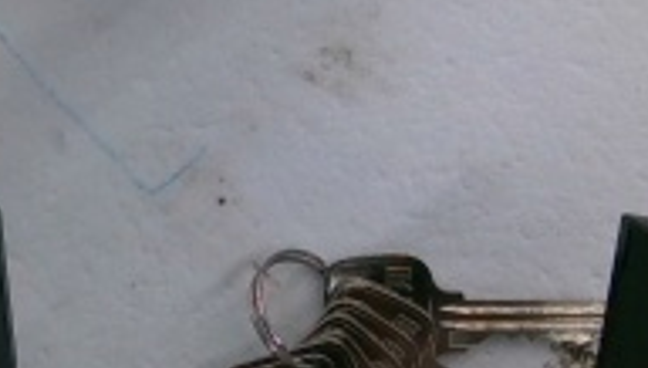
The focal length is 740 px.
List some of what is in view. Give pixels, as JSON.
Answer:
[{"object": "small ring", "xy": [285, 298]}]

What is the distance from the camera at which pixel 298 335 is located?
0.130 meters

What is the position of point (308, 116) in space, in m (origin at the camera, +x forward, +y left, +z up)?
(0.135, 0.003, 0.012)

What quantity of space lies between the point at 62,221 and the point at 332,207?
4.9 centimetres

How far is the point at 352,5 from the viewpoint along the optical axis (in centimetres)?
13.9

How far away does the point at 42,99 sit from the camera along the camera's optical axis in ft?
0.427

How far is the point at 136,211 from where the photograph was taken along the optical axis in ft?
0.425

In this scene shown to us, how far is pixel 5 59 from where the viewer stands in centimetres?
13.0

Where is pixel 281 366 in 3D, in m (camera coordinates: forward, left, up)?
(0.123, 0.007, -0.031)

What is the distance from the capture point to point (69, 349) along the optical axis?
0.126 metres

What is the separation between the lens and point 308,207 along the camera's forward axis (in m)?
0.133

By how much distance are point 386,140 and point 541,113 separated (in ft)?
0.095

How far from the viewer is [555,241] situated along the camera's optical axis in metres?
0.137
